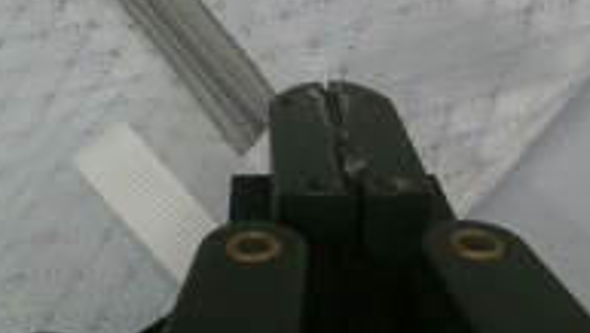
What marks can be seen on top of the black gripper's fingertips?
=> There are pale scuff marks along the gap where the two fingertips meet.
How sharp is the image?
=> Soft and slightly blurry
Let me know the depth of point [386, 273]. Measure in meters.
=> 0.076
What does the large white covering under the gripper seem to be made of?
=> It seems to be made of fabric.
